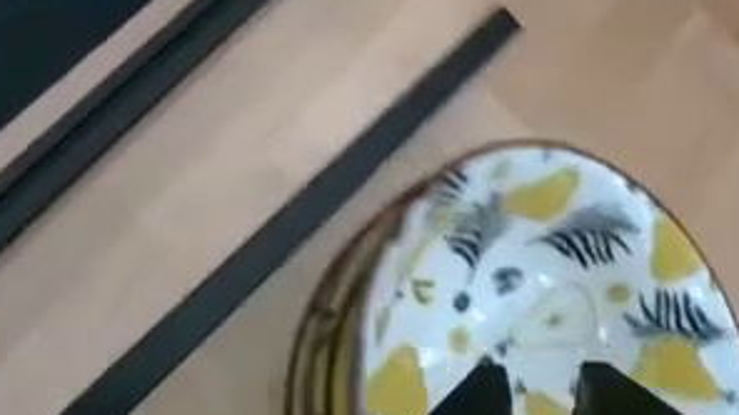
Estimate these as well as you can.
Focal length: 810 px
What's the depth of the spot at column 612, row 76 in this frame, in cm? 49.9 centimeters
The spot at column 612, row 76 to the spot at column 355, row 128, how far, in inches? 7.0 inches
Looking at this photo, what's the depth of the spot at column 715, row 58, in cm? 53.5 centimeters
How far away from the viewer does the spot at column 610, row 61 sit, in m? 0.501 meters
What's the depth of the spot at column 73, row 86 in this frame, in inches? 14.8 inches
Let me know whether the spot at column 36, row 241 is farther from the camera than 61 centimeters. nope
